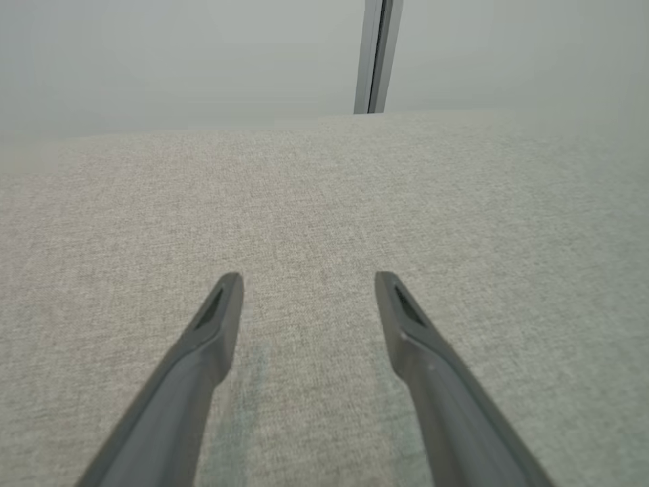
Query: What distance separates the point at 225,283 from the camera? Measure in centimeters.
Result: Its depth is about 9.6 cm.
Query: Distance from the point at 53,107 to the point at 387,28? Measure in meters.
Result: About 0.551 m apart.
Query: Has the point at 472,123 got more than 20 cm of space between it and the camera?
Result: Yep.
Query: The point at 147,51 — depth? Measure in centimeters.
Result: Depth: 49.0 cm.
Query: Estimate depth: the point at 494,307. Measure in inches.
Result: Depth: 5.7 in.
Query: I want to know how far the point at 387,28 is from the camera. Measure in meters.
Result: Estimated at 0.575 m.
